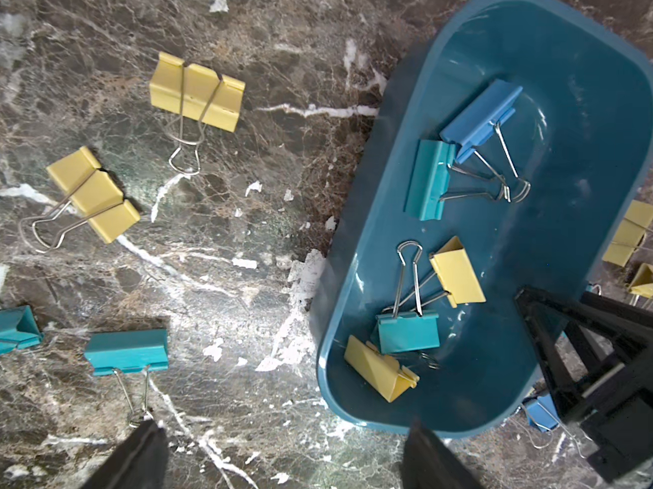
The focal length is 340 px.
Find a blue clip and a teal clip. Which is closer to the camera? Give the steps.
Blue clip: at (127, 351), depth ≈ 22.6 cm
Teal clip: at (409, 330), depth ≈ 26.2 cm
Compare the depths: 22.6 < 26.2
Closer to the camera: blue clip
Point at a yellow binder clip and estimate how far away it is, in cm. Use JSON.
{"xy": [79, 177], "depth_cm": 19.6}
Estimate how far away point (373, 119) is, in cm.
23.1
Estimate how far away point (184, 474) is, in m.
0.29
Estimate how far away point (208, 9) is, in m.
0.20
